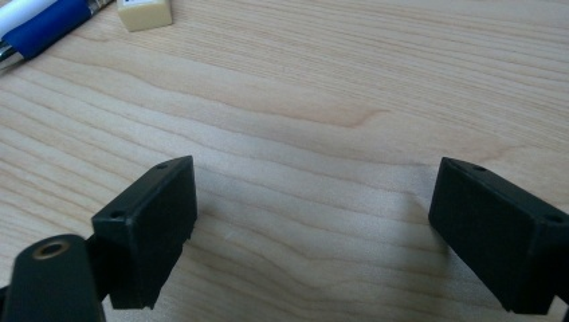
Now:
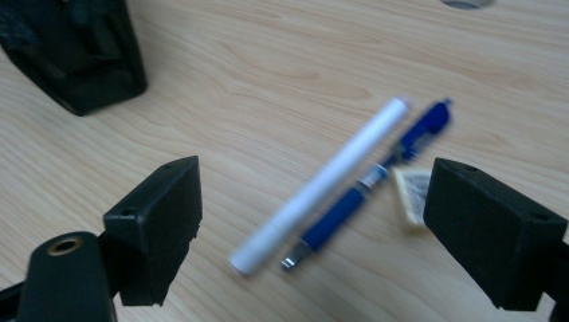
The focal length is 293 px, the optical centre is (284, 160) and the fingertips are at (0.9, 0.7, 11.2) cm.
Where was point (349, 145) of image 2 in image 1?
out of view
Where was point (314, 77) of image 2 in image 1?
out of view
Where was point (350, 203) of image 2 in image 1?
[71, 12]
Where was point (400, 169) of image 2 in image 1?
out of view
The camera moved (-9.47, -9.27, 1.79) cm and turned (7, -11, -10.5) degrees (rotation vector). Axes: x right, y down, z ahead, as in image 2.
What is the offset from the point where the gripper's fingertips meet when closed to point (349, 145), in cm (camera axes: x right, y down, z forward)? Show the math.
Same point in image 1: out of view, so can't triangulate
Depth ≈ 16.7 cm
Right of the camera = (x - centre x) · depth / focal length = (349 - 284) · 16.7 / 293 = 3.7 cm
Down from the camera = (y - centre y) · depth / focal length = (145 - 160) · 16.7 / 293 = -0.9 cm
Offset = (right, down, depth) - fingertips = (3.7, -0.9, 16.7) - (0.9, 0.7, 11.2) = (2.8, -1.6, 5.5) cm
Between the fingers? no
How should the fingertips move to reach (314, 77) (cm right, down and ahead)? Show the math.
Same point in image 1: out of view, so can't triangulate
Depth ≈ 22.0 cm
Right of the camera = (x - centre x) · depth / focal length = (314 - 284) · 22.0 / 293 = 2.3 cm
Down from the camera = (y - centre y) · depth / focal length = (77 - 160) · 22.0 / 293 = -6.2 cm
Offset = (right, down, depth) - fingertips = (2.3, -6.2, 22.0) - (0.9, 0.7, 11.2) = (1.4, -6.9, 10.8) cm
Between the fingers? no
